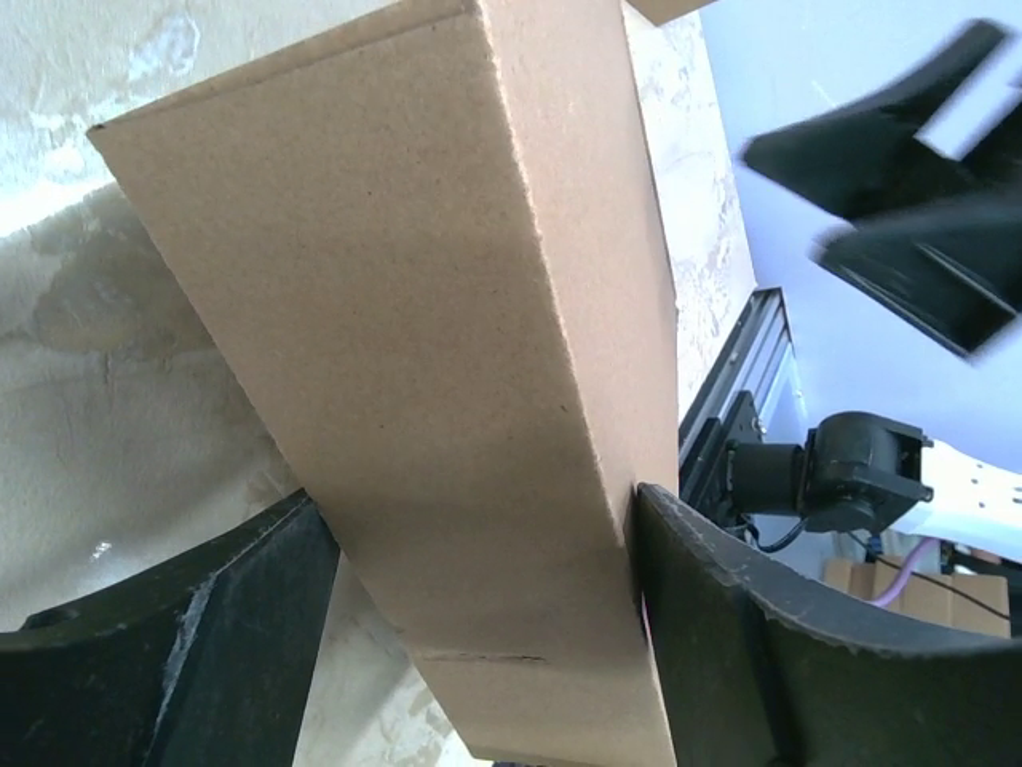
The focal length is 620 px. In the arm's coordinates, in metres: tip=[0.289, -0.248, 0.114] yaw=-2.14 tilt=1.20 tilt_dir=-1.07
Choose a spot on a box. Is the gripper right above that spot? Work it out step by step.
Box: at (403, 216)
Spot straight below the gripper: (257, 481)
Gap right in the image: about -0.056 m (measured parallel to the ground, though from here the point appears right of the landing spot)
Gap up in the image: about 0.043 m
Image right, in the arm's axes = (cos(yaw), sin(yaw)) = (cos(-2.14), sin(-2.14)) = (-0.539, -0.842)
Image up, in the arm's axes = (-sin(yaw), cos(yaw)) = (0.842, -0.539)
Move = gap right * image right + gap up * image up = -0.056 * (-0.539, -0.842) + 0.043 * (0.842, -0.539) = (0.066, 0.024) m
Target = tip + move = (0.289, -0.248) + (0.066, 0.024) = (0.355, -0.224) m
Distance to move = sqrt(0.066^2 + 0.024^2) = 0.070 m
Lined up (within 0.02 m)? 0.070 >= 0.02, so no
